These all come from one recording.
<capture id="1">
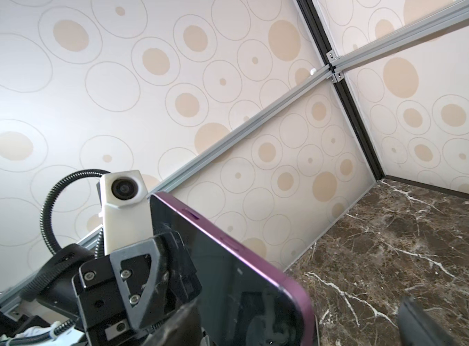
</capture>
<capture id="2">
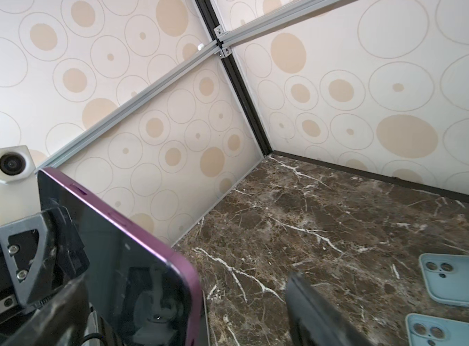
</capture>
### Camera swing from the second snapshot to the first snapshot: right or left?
left

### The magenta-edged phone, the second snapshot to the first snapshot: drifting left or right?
right

